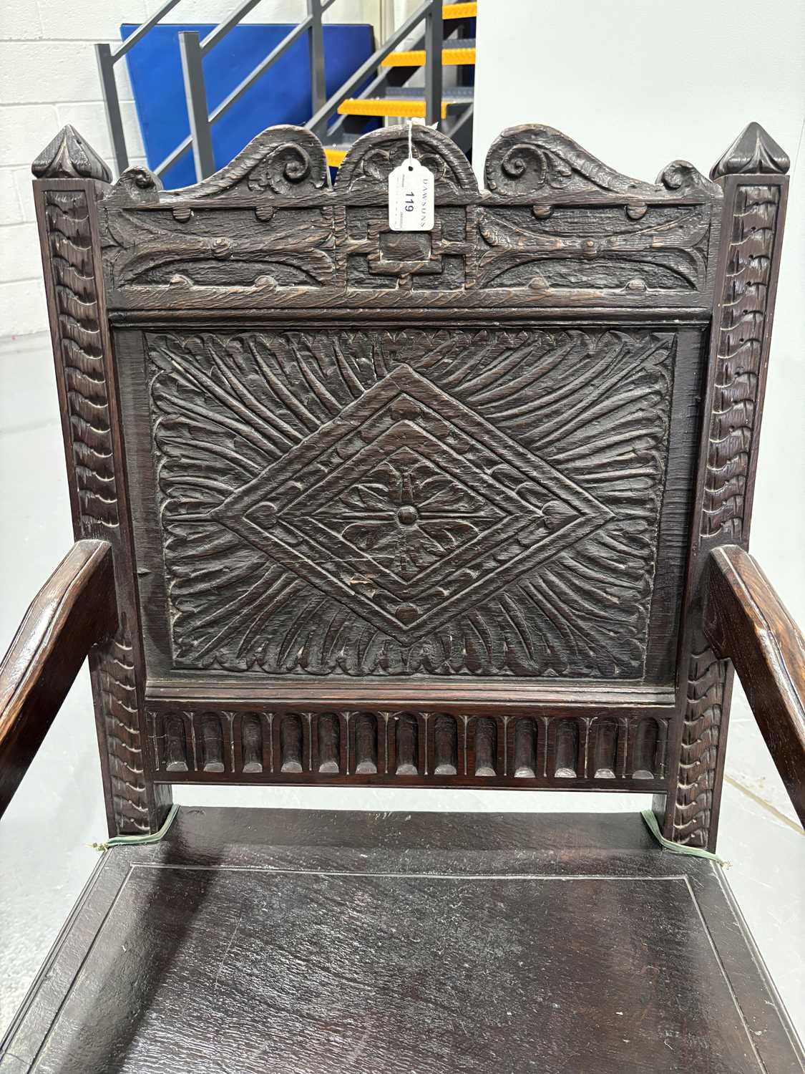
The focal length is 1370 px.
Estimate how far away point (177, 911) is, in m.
1.254
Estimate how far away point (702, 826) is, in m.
1.320
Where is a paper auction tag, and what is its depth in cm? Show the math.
Location: (411, 197)
Edge pixels: (410, 156), (411, 230)
Span in the image = √((411 - 410)² + (230 - 156)²) = 74 px
True span ≈ 6.3 cm
Distance from the camera = focal length · true span / span in the image = 1370 · 6.3 / 74 = 116.6 cm
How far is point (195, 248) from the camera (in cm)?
118.9
